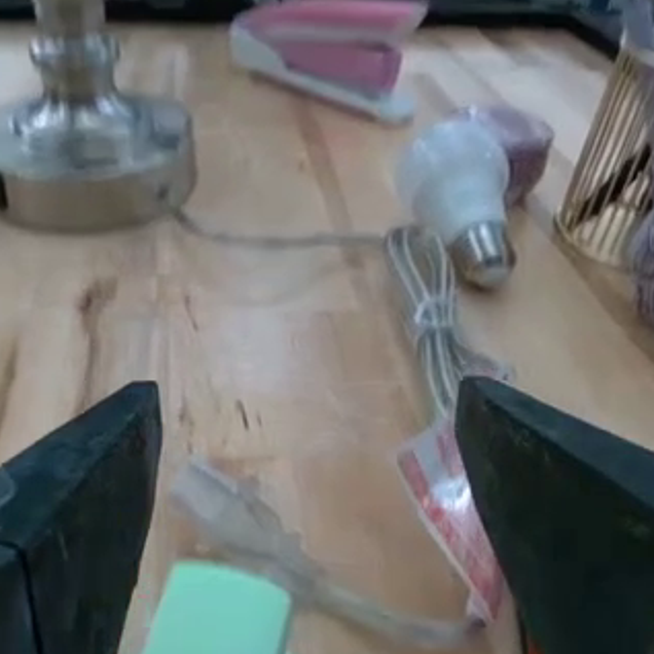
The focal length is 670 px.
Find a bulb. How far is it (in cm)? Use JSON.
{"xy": [451, 171], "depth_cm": 32.9}
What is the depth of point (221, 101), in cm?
50.4
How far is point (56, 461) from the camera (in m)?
0.075
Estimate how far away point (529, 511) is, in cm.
8.5
